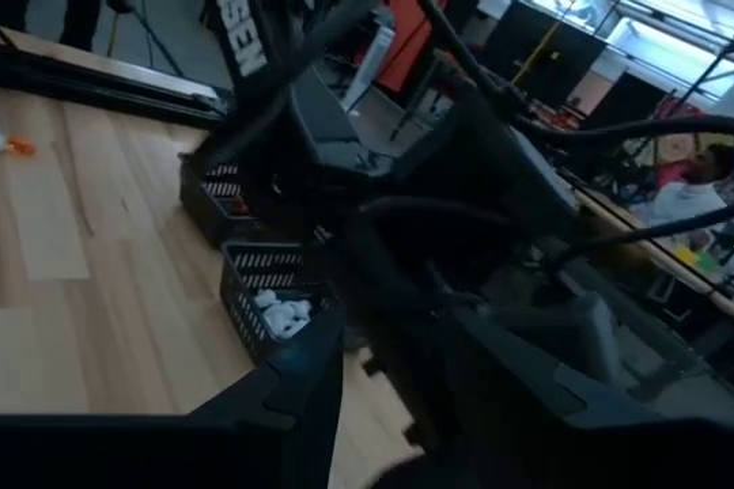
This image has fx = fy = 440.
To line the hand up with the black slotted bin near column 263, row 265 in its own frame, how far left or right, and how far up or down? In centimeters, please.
left 9.4 and down 10.8
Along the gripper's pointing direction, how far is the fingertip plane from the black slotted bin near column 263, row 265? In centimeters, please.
28.7
